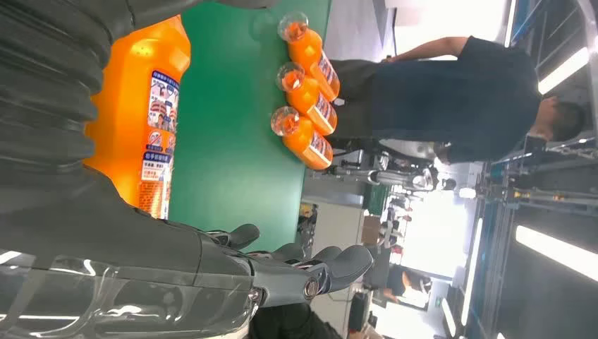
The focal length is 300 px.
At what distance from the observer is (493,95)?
0.846 meters

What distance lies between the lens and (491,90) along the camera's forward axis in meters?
0.845

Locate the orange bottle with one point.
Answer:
(145,120)
